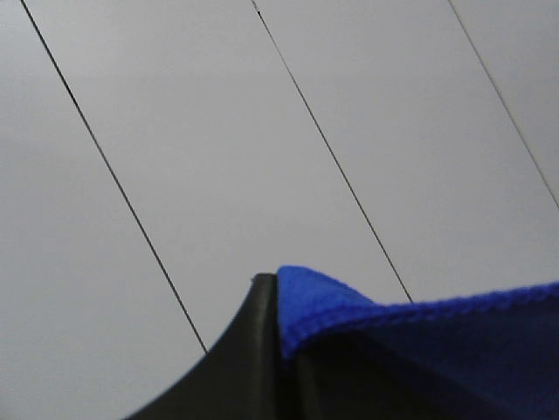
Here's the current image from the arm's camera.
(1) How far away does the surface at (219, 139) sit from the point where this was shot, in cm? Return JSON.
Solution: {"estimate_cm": 73.2}
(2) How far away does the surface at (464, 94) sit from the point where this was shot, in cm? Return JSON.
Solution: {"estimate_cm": 88.0}
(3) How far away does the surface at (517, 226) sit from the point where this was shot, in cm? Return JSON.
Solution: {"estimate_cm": 90.2}
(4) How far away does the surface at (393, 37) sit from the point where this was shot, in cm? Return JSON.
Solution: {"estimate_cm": 84.0}
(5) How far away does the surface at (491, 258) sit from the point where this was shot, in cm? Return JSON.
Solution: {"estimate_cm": 88.1}
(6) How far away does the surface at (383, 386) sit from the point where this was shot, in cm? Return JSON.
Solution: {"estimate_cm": 6.7}
